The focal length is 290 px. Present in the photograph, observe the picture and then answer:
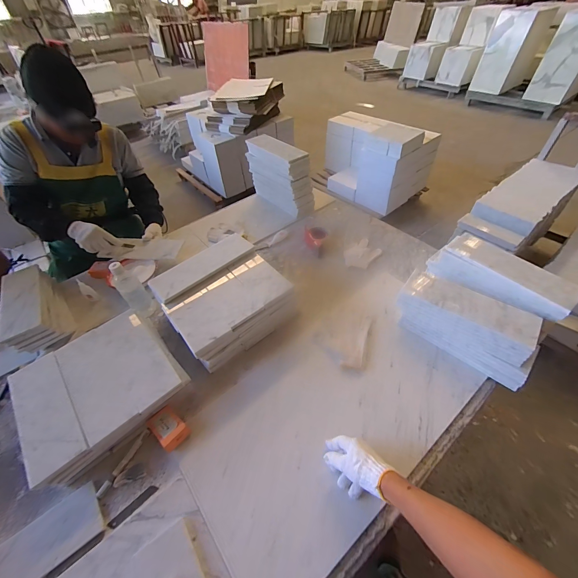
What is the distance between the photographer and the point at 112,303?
1.04 m

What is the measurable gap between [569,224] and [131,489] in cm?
297.6

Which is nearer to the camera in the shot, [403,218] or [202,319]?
[202,319]

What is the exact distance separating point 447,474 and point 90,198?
6.025 feet

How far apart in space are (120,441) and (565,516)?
67.16 inches

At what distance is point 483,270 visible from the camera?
768 mm

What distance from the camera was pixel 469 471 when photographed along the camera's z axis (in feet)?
4.10

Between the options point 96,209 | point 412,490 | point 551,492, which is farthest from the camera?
point 551,492

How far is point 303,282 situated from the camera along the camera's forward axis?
0.99 meters

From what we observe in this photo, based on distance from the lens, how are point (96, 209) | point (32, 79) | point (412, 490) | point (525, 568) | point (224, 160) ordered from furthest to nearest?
point (224, 160) → point (96, 209) → point (32, 79) → point (412, 490) → point (525, 568)

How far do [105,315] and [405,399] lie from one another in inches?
39.24

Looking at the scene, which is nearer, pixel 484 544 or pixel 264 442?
pixel 484 544

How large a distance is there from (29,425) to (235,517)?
1.552 ft

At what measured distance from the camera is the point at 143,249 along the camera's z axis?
107.9cm

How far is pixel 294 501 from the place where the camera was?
569mm

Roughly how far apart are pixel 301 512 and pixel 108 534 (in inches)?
14.88

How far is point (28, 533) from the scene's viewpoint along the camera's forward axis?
0.57 meters

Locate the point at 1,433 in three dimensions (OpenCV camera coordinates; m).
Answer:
(-0.711, 0.358, 0.707)

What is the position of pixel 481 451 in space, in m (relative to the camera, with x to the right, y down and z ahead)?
(0.878, 0.744, 1.303)

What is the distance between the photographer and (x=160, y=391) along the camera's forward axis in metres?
0.65

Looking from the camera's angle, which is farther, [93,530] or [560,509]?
[560,509]

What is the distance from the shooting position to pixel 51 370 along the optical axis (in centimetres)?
68.3

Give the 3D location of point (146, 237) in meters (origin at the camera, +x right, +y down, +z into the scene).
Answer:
(-0.536, -0.193, 1.071)
